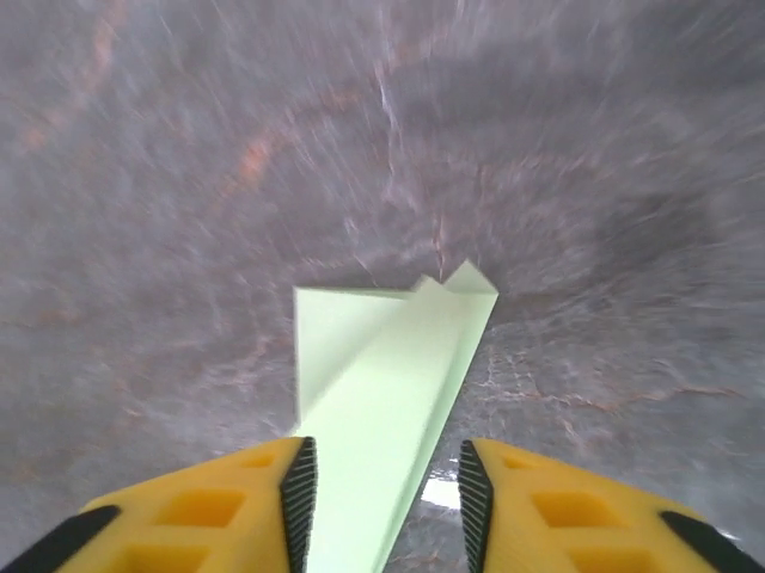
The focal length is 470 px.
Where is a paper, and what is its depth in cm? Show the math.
Position in the image: (384, 355)
Opposite edges: (394, 540), (396, 291)
Span in the image = sqrt((396 - 394)^2 + (540 - 291)^2) = 249 px
Real span: about 9.3 cm
Depth = focal length * real span / span in the image = 470 * 9.3 / 249 = 17.6 cm
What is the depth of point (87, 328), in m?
0.251
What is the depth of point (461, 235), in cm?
14.8
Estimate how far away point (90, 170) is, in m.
0.237
